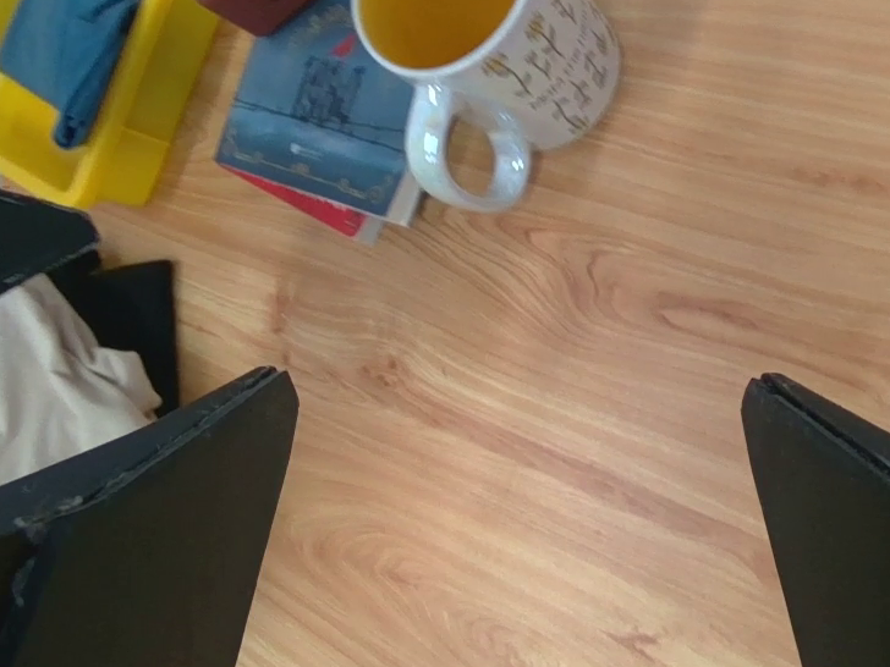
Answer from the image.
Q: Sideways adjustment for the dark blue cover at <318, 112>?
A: 4.5 inches left.
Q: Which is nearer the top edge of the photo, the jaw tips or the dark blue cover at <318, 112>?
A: The dark blue cover at <318, 112>.
